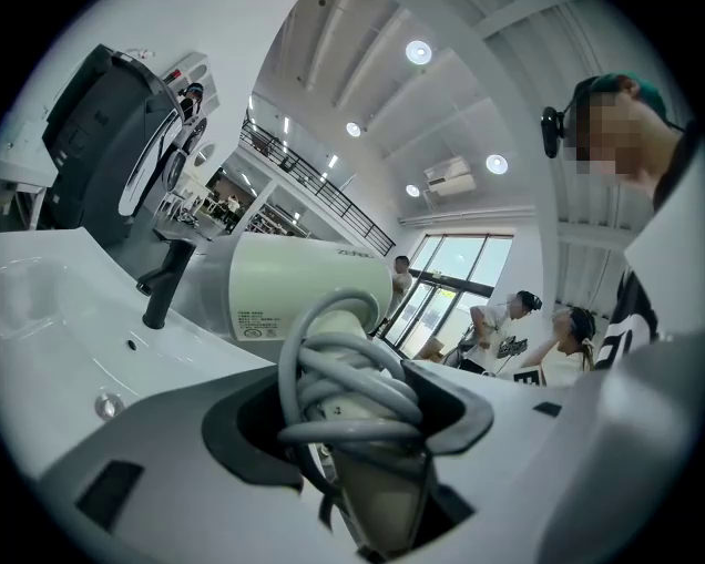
front-most of the point at <274, 172>, the point at <500, 221>:
The point at <500, 221>
camera proximity the point at <378, 221> vs the point at <486, 167>:
The point at <486, 167>
depth reading for the point at <446, 259>:
4.98 metres
measured depth of the point at <394, 331>:
5.11 metres
